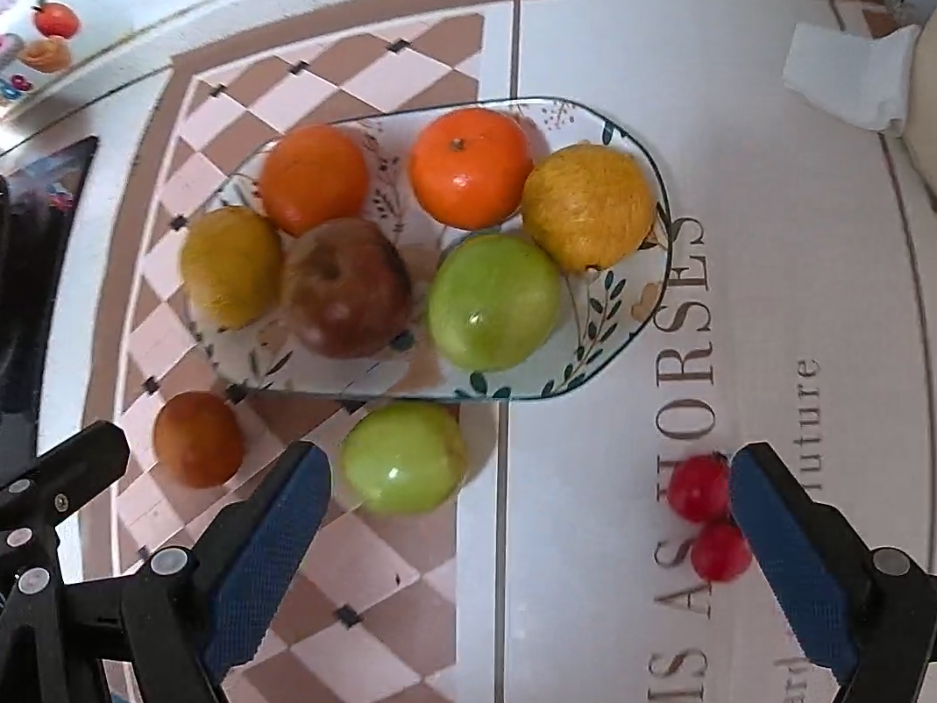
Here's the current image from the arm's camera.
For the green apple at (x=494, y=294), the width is 5cm.
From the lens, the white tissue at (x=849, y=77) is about 27cm away.
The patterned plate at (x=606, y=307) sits 25cm from the camera.
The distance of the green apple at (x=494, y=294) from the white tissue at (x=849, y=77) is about 25cm.
